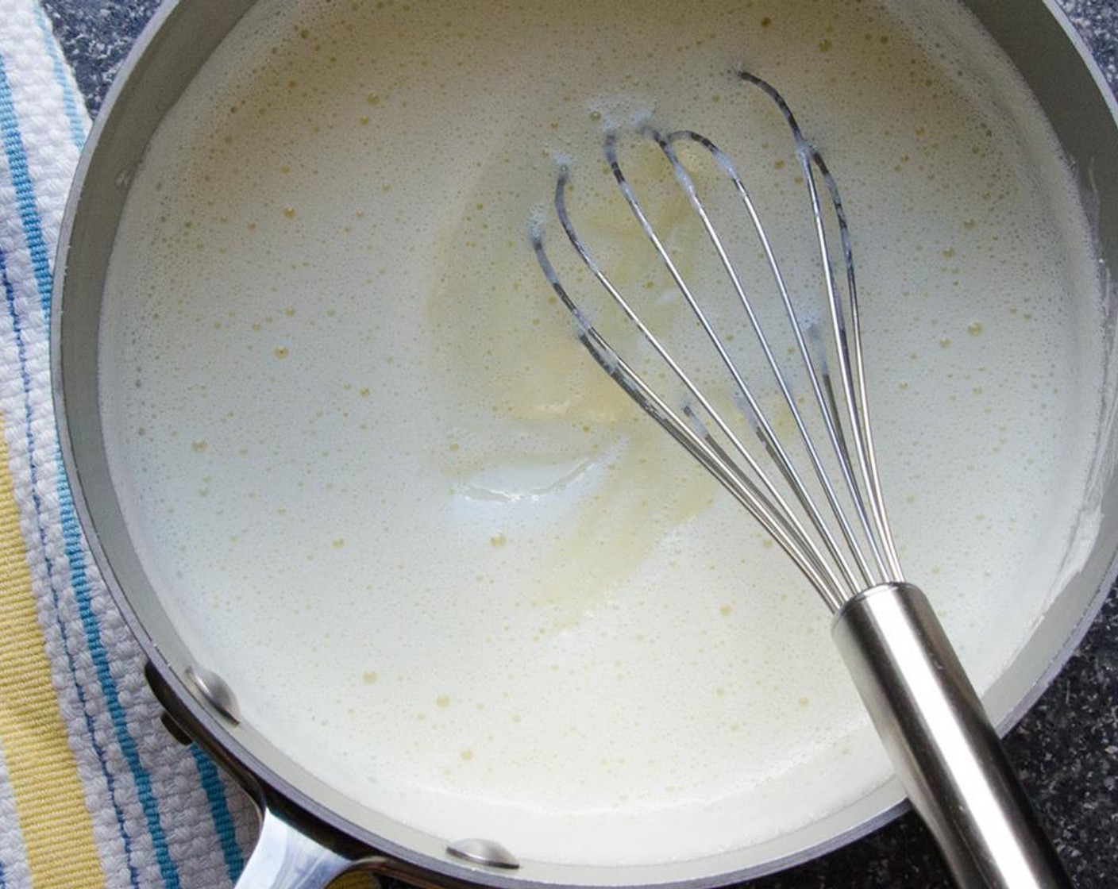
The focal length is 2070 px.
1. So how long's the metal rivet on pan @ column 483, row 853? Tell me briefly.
Somewhere around 1.7 cm.
